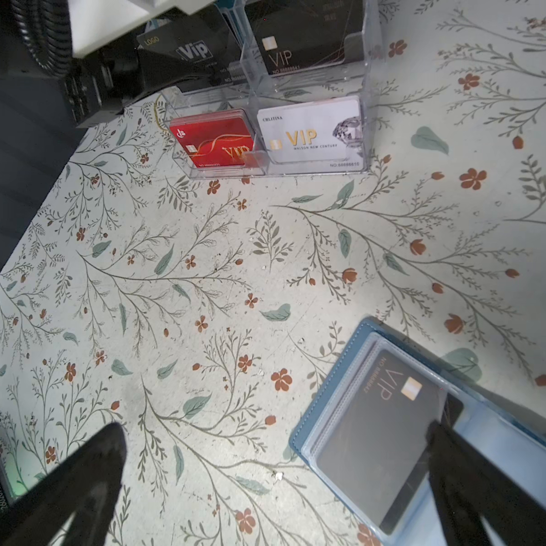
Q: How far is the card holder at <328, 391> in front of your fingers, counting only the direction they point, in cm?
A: The card holder at <328, 391>: 9.7 cm.
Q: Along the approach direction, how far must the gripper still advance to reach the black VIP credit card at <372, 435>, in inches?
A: Approx. 2.7 in.
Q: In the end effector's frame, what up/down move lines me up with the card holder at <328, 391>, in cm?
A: In the end effector's frame, the vertical correction needed to align with the card holder at <328, 391> is 8.7 cm down.
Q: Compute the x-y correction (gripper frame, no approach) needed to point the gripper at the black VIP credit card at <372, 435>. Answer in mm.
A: Move the gripper 63 mm right and 92 mm down.
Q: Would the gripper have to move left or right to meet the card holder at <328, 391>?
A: Looks like right.
